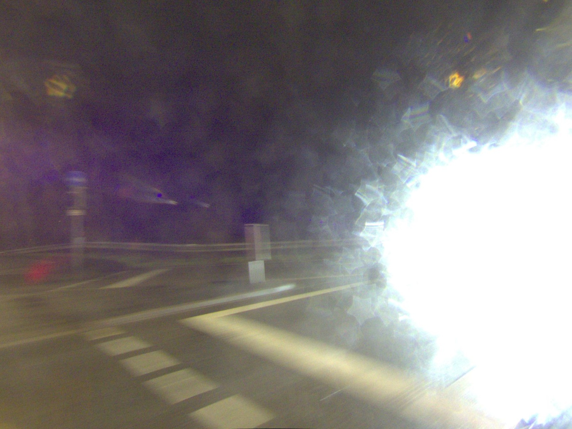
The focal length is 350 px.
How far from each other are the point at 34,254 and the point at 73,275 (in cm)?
1230

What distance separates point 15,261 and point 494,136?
8968cm

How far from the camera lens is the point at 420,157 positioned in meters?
31.7

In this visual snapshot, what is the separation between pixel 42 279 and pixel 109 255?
259 inches

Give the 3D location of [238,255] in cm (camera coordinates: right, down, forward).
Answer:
(-273, 228, 2034)

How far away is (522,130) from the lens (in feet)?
250

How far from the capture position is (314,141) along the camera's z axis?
1410 inches

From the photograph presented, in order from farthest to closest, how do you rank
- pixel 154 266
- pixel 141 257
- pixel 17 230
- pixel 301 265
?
1. pixel 17 230
2. pixel 141 257
3. pixel 154 266
4. pixel 301 265

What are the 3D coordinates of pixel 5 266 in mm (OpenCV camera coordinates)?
(-12143, 2182, 14998)

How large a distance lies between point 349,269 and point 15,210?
30.1 metres

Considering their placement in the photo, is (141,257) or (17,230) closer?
(141,257)

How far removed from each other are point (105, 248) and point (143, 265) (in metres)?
6.49

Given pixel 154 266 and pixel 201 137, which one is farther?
pixel 201 137

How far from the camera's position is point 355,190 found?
39.1 metres

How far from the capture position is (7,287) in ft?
28.4

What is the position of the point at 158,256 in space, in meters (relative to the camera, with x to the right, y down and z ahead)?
(-5.39, 1.73, 14.91)

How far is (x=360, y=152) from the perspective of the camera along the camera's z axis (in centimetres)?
3737

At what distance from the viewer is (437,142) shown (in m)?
32.0

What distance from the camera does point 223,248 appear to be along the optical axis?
14193 millimetres

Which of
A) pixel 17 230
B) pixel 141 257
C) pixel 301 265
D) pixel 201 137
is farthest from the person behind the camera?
pixel 17 230

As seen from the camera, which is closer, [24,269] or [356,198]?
[24,269]

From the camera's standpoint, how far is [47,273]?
13.0 m

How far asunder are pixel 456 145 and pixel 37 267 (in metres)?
30.0
